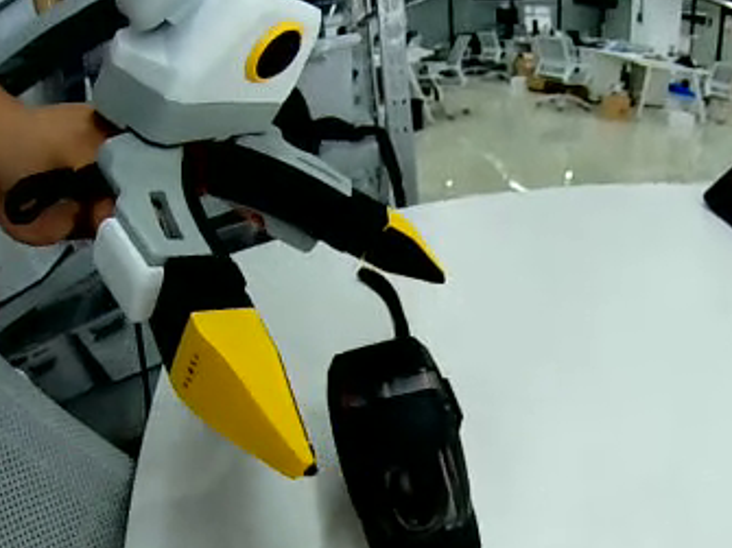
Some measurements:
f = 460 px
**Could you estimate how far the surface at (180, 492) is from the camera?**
0.25 meters

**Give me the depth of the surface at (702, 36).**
3.85 meters

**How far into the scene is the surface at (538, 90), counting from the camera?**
4.25 meters

